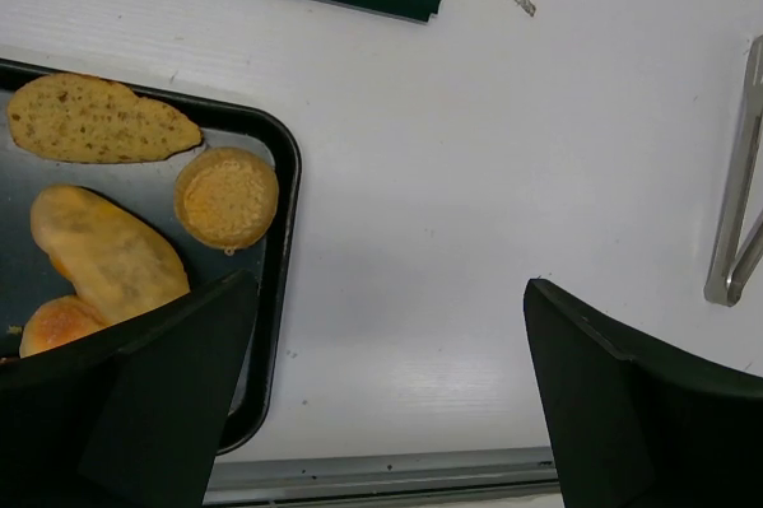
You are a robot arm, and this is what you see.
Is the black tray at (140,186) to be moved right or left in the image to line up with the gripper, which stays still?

right

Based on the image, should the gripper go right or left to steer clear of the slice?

right

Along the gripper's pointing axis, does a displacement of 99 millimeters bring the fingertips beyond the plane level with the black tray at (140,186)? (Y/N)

N

